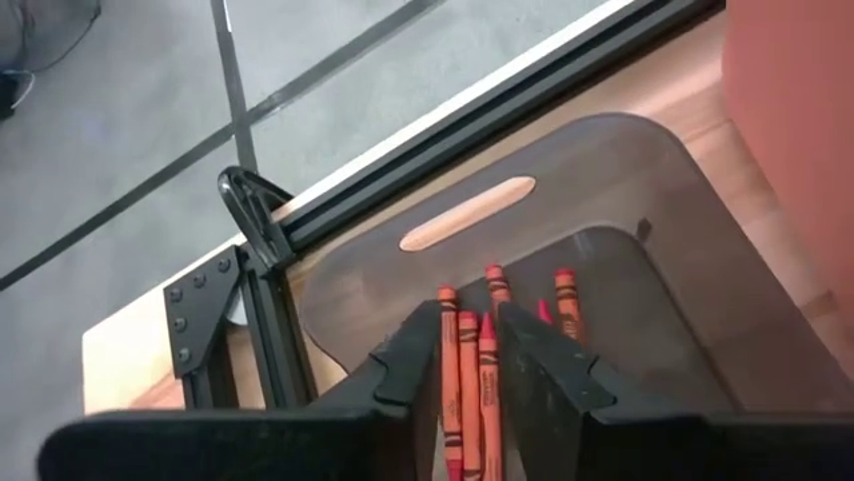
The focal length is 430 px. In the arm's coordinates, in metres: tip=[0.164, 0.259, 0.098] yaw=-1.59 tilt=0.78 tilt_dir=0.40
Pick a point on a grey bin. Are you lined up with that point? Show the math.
Grey bin: pixel (667, 267)
Going straight down, the gripper lands at: (536, 356)
Gap right in the picture ≈ 0.060 m
Gap up in the picture ≈ 0.034 m
Picture right, in the arm's axes = (cos(yaw), sin(yaw)) = (cos(-1.59), sin(-1.59)) = (-0.019, -1.000)
Picture up, in the arm's axes = (-sin(yaw), cos(yaw)) = (1.000, -0.019)
Move = gap right × picture right + gap up × picture up = 0.060 × (-0.019, -1.000) + 0.034 × (1.000, -0.019) = (0.033, -0.061) m
Goal = tip + move = (0.164, 0.259) + (0.033, -0.061) = (0.197, 0.198) m
Length of the move = √(0.033² + (-0.061)²) = 0.069 m
Lined up (within 0.02 m)? 0.069 ≥ 0.02, so no
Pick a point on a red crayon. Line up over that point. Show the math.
Red crayon: pixel (486, 388)
Going straight down, the gripper lands at: (536, 356)
Gap right in the picture ≈ -0.021 m
Gap up in the picture ≈ -0.014 m
Picture right, in the arm's axes = (cos(yaw), sin(yaw)) = (cos(-1.59), sin(-1.59)) = (-0.019, -1.000)
Picture up, in the arm's axes = (-sin(yaw), cos(yaw)) = (1.000, -0.019)
Move = gap right × picture right + gap up × picture up = -0.021 × (-0.019, -1.000) + (-0.014) × (1.000, -0.019) = (-0.014, 0.021) m
Goal = tip + move = (0.164, 0.259) + (-0.014, 0.021) = (0.150, 0.280) m
Length of the move = √((-0.014)² + 0.021²) = 0.025 m
Already lined up (within 0.02 m)? 0.025 ≥ 0.02, so no
